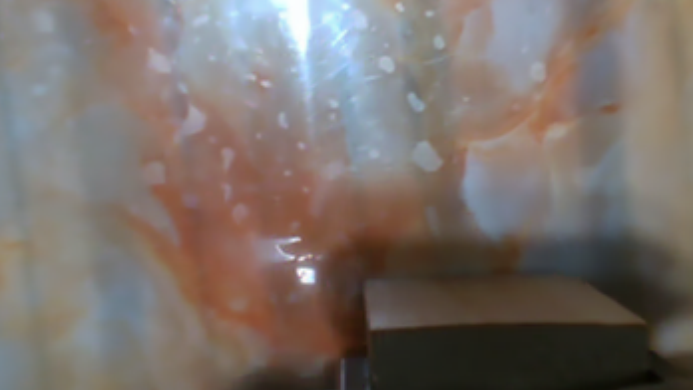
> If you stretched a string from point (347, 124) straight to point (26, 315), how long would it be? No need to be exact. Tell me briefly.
Somewhere around 4 inches.
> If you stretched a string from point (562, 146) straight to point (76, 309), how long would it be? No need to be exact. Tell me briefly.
Somewhere around 5 inches.
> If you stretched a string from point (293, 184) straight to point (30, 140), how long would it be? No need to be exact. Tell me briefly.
Somewhere around 3 inches.
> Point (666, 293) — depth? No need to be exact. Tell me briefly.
10 inches or so.
